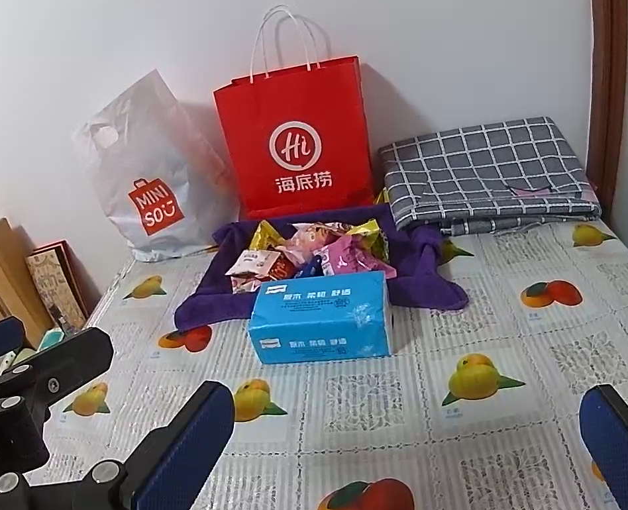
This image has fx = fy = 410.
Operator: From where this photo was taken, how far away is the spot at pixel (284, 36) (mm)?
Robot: It's about 657 millimeters away.
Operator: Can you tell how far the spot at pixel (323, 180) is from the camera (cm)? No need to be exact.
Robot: The spot at pixel (323, 180) sits about 68 centimeters away.
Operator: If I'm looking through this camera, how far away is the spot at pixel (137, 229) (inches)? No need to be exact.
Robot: The camera is 28 inches from the spot at pixel (137, 229).
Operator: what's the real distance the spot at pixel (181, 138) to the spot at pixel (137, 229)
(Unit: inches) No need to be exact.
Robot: About 8 inches, straight-line.
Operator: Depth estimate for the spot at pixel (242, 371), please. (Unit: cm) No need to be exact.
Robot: The depth is 47 centimeters.
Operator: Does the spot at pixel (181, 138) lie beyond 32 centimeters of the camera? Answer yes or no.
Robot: yes
